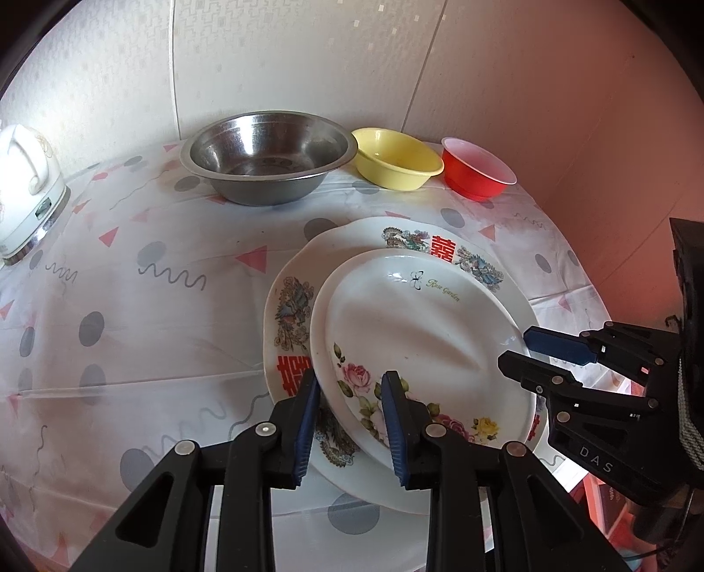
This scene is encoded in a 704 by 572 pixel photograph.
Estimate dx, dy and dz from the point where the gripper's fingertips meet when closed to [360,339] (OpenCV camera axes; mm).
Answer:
(6, -17, 20)

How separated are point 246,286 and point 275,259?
3.3 centimetres

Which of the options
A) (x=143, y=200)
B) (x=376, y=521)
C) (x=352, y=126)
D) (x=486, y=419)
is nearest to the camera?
(x=376, y=521)

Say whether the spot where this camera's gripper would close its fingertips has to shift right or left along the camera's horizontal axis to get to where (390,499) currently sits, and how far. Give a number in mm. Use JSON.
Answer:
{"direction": "right", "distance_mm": 19}

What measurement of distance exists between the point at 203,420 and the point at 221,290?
0.093 m

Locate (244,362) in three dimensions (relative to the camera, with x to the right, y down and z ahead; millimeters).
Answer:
(-67, 35, 159)

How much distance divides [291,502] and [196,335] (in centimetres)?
12.1

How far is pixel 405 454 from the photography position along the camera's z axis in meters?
0.071

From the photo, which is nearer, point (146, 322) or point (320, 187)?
point (146, 322)

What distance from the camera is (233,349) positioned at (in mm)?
162

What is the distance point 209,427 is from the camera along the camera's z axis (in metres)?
0.134

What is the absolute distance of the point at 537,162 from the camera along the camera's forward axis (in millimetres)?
579

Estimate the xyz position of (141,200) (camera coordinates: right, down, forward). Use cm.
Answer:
(-22.9, -11.8, 21.4)

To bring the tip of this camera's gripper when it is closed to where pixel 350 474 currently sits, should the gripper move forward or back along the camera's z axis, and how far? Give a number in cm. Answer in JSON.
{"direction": "back", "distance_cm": 2.4}

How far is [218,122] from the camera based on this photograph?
0.226m

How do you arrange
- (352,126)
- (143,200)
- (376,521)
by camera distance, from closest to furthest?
(376,521)
(143,200)
(352,126)

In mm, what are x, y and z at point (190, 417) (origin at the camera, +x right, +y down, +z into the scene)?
(-97, 66, 133)

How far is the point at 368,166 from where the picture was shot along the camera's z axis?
0.865 ft

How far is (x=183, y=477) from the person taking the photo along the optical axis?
0.052 meters

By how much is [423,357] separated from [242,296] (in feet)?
0.427

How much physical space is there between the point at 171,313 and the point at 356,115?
1.366 ft

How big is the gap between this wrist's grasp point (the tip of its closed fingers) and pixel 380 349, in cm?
3.1

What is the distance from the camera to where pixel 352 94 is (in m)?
0.338

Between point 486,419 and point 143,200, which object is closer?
point 486,419

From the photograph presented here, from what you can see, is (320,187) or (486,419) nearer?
(486,419)

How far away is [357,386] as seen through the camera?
13.4 cm

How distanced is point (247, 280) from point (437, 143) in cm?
50.0
